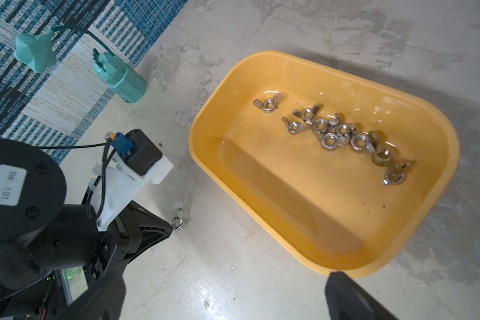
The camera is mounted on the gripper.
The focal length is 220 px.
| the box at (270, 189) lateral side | Right. |
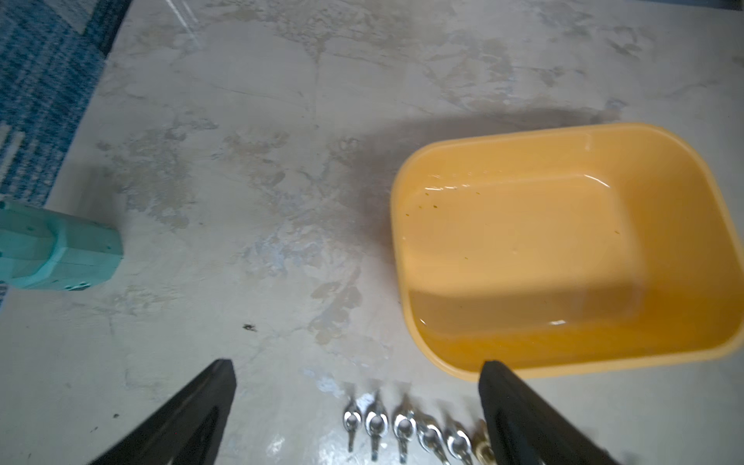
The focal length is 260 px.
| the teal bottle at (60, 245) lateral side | Left. |
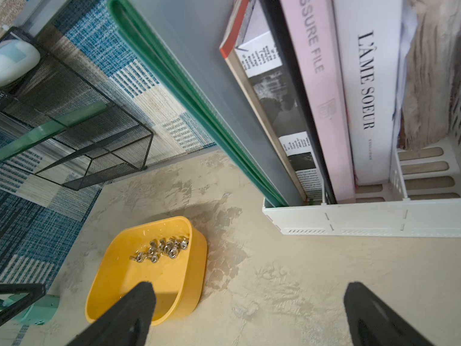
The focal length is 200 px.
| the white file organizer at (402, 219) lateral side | Right. |
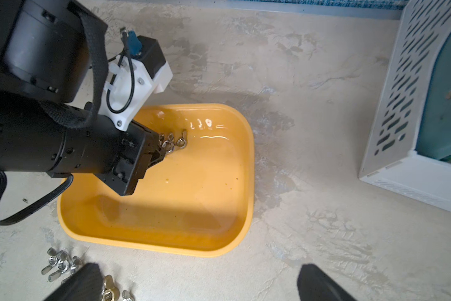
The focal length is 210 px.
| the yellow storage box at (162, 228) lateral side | Left. |
